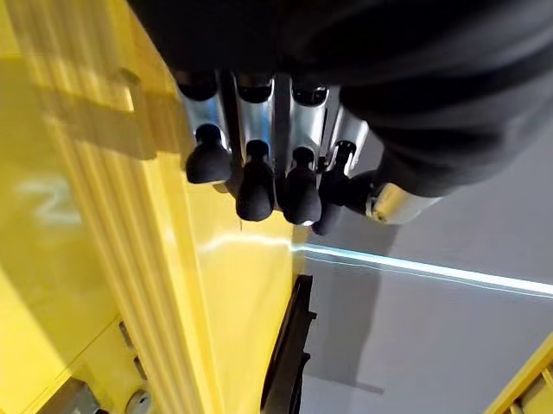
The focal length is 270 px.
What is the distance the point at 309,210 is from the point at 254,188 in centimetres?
2.2

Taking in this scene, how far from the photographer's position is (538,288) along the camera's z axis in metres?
0.811

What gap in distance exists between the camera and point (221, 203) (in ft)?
0.557

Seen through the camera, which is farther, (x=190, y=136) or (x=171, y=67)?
(x=190, y=136)

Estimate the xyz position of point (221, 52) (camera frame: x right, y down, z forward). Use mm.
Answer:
(-15, -42, 67)

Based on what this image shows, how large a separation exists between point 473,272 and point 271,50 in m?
1.011

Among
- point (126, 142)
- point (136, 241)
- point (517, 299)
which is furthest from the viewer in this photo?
point (517, 299)

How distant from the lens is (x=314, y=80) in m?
0.063

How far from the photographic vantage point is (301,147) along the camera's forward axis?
0.359ft

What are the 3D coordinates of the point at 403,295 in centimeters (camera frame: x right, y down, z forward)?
(42.7, 25.8, 95.0)

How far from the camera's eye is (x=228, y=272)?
199 mm

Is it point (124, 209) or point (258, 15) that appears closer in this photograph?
point (258, 15)

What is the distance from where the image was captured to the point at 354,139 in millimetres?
114

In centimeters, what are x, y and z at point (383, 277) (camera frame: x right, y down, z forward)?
(35.5, 19.3, 94.3)

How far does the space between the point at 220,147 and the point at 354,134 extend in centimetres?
5.5

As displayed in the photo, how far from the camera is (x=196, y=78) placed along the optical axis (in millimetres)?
88

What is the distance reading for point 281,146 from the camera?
4.35 inches

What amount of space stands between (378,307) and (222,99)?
1.046 m

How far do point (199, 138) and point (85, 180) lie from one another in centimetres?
4.6

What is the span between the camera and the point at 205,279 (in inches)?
6.14

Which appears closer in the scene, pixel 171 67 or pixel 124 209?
pixel 171 67

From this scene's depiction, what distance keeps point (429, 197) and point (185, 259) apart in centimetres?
10.5

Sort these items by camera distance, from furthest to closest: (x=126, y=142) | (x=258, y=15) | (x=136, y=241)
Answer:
(x=136, y=241) → (x=126, y=142) → (x=258, y=15)
